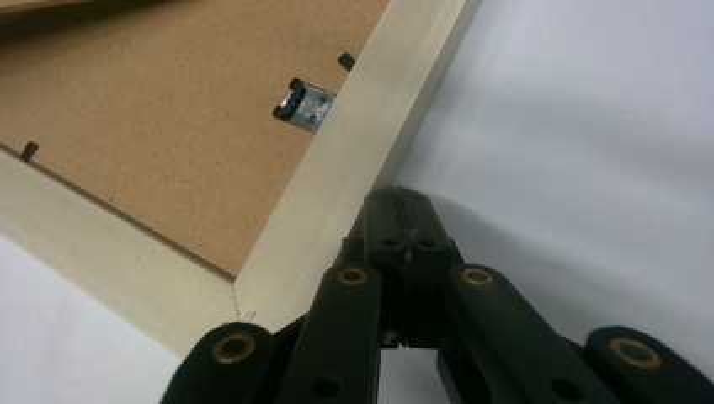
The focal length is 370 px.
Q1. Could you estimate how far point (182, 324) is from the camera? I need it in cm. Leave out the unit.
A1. 9.9

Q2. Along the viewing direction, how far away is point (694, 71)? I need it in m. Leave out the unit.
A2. 0.110

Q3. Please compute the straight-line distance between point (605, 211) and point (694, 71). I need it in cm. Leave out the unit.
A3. 5.2

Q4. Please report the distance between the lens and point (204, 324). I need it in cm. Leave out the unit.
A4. 9.9

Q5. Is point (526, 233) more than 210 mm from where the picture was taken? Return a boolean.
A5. false

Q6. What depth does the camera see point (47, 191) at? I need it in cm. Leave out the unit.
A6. 14.0

